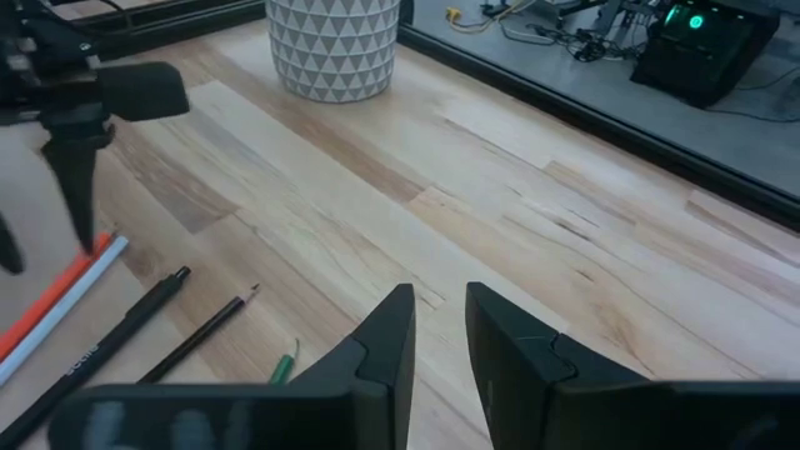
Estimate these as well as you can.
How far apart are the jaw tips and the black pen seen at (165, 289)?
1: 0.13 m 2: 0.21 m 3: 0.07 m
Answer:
2
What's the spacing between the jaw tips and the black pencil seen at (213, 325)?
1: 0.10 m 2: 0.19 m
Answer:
2
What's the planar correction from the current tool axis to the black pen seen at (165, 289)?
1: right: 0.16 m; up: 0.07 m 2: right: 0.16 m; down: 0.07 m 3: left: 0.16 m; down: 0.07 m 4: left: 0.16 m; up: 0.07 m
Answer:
3
